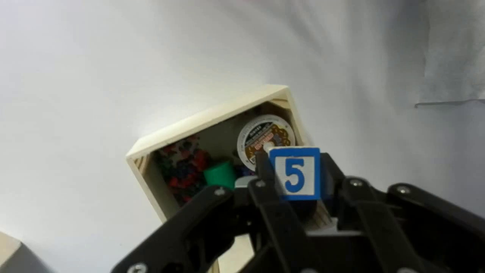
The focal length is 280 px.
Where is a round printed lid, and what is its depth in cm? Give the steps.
Position in the image: (271, 133)
Opposite edges: (238, 154), (287, 123)
Span in the image = √((287 − 238)² + (154 − 123)²) = 58 px
Physical span ≈ 4.7 cm
Depth = focal length × physical span ÷ span in the image = 280 × 4.7 ÷ 58 = 22.7 cm
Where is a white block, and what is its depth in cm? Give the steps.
Position in the image: (294, 180)
Opposite edges: (294, 146), (295, 200)
Span in the image = √((295 − 294)² + (200 − 146)²) = 54 px
Physical span ≈ 3.1 cm
Depth = focal length × physical span ÷ span in the image = 280 × 3.1 ÷ 54 = 16.1 cm
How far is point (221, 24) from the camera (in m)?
0.25
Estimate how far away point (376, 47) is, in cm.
27.9
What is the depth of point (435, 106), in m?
0.31
